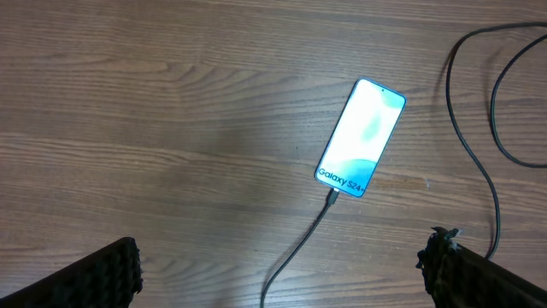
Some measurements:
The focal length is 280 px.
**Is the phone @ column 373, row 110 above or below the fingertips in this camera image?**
above

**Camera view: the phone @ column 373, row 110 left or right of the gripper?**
right

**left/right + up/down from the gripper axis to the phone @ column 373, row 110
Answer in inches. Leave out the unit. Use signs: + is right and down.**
[5.5, 1.7]

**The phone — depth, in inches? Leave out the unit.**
15.3

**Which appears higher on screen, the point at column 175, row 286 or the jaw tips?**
the jaw tips

